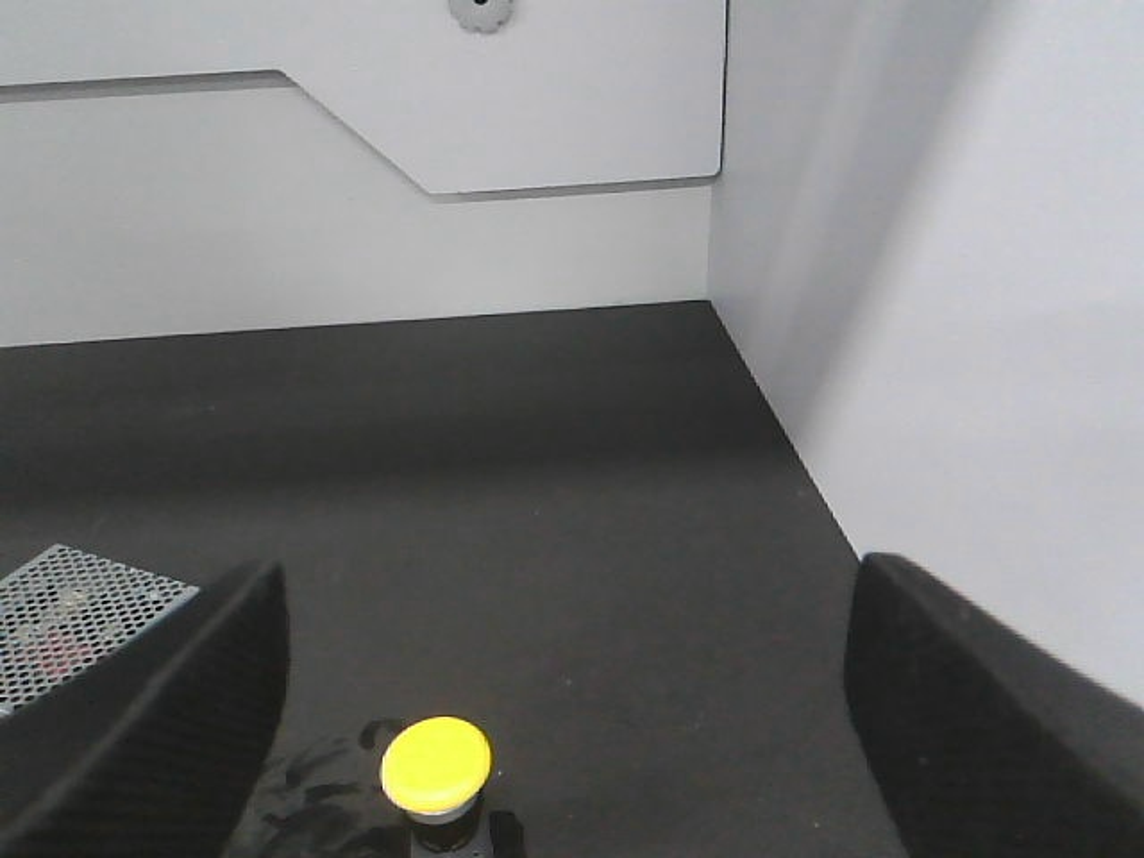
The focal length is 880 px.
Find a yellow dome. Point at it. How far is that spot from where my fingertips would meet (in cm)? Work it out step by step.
Where the fingertips would meet: at (571, 620), depth ≈ 12.0 cm
Yellow dome: at (438, 764), depth ≈ 31.2 cm
Ahead = object depth - fingertip depth = 31.2 - 12.0 = 19.2 cm
Right of the fingertips ≈ -4.6 cm
Down from the fingertips ≈ 9.8 cm
Straight-line distance = √(ahead² + right² + down²) = √(19.2² + (-4.6)² + 9.8²) = 22.0 cm
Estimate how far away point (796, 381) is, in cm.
61.2
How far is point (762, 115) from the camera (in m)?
0.647
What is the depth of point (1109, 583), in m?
0.294
